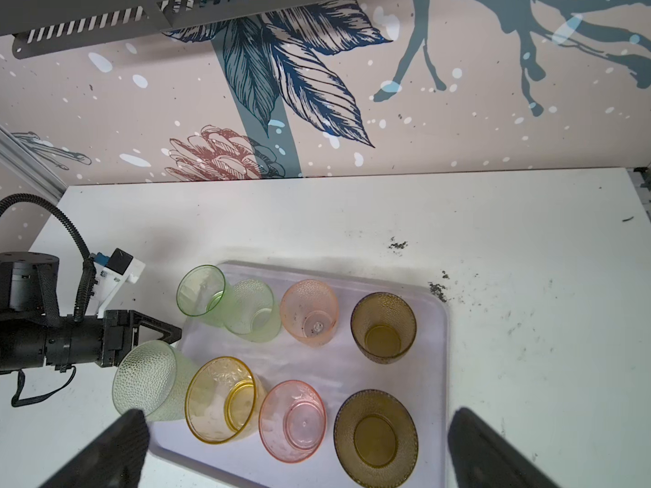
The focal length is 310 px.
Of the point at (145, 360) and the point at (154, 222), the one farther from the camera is the point at (154, 222).
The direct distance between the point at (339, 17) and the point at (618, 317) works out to 493 mm.
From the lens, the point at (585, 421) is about 361 mm away.
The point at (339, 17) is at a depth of 400 mm.
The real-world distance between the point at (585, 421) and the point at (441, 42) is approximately 449 mm.
